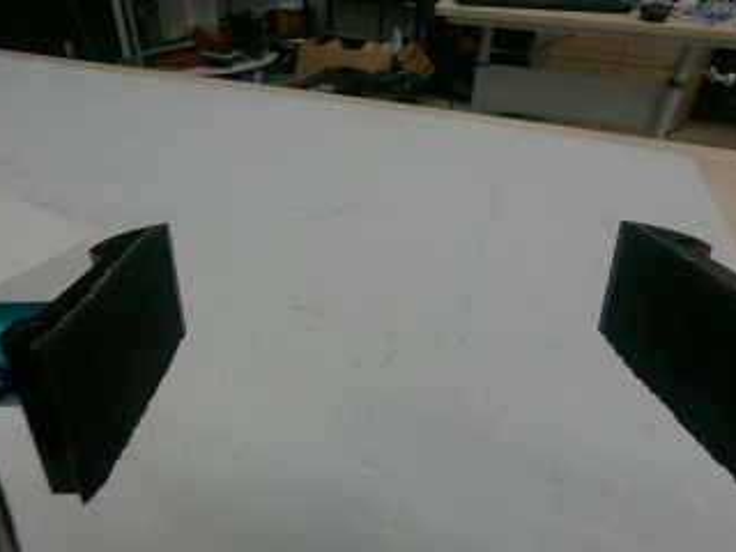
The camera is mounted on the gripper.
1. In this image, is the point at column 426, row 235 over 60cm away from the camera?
No.
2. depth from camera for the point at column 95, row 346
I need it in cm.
6.9cm.
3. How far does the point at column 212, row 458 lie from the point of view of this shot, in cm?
14.4cm.
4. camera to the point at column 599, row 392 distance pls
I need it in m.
0.173m.
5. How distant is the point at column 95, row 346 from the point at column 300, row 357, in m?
0.113m.
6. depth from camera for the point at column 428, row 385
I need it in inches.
6.8in.
